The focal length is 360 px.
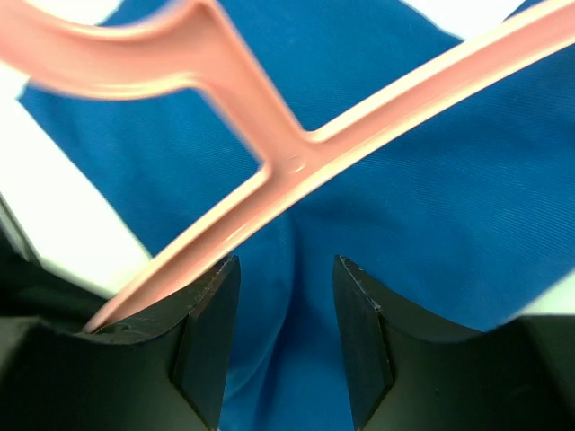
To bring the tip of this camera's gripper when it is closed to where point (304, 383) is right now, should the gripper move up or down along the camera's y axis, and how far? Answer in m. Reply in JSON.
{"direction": "down", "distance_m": 0.085}

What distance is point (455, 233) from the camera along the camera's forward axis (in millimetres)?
201

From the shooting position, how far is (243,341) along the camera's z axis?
0.22m

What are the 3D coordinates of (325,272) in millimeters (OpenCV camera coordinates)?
(26, 37, 224)

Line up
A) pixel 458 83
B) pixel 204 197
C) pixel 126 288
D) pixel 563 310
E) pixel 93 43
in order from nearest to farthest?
1. pixel 93 43
2. pixel 458 83
3. pixel 126 288
4. pixel 563 310
5. pixel 204 197

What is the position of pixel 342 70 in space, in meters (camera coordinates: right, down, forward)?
(0.039, -0.096, 0.235)

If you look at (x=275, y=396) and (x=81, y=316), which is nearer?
(x=81, y=316)

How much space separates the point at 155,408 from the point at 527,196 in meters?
0.20

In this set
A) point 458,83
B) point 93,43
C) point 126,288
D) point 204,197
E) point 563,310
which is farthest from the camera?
point 204,197

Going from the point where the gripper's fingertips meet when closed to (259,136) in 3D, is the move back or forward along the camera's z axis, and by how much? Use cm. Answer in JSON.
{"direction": "back", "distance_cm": 4.7}

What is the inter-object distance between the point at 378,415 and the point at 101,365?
0.06m

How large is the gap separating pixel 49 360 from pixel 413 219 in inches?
7.85

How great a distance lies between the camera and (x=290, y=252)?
22.6 cm

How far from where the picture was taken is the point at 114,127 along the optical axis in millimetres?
268

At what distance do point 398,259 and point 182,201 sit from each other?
0.15m

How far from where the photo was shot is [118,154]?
26.5cm

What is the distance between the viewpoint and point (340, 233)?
224 mm

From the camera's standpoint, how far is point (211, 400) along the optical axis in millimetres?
100

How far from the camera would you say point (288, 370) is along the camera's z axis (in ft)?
0.73

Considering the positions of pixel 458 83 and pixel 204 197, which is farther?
pixel 204 197

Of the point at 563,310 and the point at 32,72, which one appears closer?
the point at 32,72

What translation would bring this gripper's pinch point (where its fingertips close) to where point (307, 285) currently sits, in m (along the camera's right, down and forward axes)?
(0.015, 0.024, 0.076)

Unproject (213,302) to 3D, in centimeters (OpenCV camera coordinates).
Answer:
(-2.0, 2.5, 10.1)

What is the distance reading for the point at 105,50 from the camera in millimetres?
82

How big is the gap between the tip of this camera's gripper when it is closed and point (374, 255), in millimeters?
87

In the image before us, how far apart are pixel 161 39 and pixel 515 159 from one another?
0.19 meters

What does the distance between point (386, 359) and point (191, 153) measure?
8.79 inches
